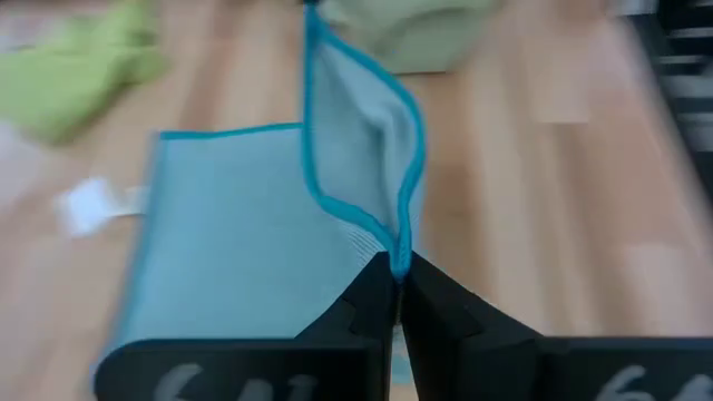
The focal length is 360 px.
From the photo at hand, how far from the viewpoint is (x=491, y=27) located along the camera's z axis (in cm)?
34.5

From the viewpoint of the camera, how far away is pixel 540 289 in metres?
0.228

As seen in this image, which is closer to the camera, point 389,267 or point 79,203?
point 389,267

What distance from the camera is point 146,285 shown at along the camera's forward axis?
0.841ft

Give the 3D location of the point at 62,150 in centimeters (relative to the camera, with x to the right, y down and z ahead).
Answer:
(-27.3, -4.9, 32.8)

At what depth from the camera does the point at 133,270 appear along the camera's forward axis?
0.864 feet

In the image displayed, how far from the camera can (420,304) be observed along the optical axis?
0.078m

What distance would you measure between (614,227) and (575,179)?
42 millimetres

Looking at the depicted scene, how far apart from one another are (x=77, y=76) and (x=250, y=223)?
0.248m

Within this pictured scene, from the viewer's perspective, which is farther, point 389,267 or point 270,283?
point 270,283

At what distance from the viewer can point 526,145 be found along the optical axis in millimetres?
279

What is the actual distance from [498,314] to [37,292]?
332 mm

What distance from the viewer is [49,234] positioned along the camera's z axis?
0.940 feet

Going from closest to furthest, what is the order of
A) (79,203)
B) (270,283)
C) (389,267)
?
(389,267) < (270,283) < (79,203)

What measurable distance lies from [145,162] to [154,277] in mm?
111

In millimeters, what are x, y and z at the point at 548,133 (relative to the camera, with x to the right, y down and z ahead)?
(149, -56, 283)

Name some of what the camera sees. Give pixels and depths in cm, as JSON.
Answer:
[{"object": "blue cloth", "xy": [240, 240], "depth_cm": 26.6}]

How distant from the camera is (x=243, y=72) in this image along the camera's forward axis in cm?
35.0
